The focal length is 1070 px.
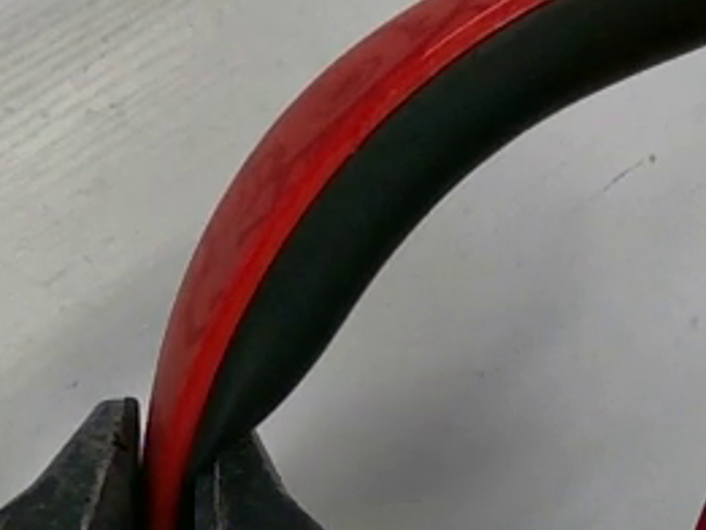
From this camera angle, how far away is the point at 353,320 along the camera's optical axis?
0.29 m

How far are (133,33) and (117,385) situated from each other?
0.09m

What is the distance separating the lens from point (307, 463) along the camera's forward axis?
0.28 metres

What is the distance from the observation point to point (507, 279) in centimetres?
31.4

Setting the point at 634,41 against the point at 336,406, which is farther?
the point at 336,406

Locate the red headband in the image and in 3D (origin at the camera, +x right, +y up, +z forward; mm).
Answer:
[453, 33], at (10, 24, 113)

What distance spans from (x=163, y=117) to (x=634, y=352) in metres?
0.16

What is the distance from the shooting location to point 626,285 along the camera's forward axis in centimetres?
33.3

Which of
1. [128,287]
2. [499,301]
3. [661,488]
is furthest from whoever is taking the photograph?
[661,488]

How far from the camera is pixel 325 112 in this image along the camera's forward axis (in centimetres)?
11.7

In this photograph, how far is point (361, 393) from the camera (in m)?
0.29

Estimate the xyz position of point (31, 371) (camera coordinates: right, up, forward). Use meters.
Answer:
(-0.078, -0.026, 0.251)

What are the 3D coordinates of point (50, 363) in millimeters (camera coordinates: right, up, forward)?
(-74, -24, 254)

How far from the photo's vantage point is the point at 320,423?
0.932 feet

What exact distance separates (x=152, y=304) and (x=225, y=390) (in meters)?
0.16

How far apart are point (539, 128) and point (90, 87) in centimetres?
13.4

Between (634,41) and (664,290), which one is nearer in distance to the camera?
(634,41)

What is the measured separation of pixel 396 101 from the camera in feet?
0.37
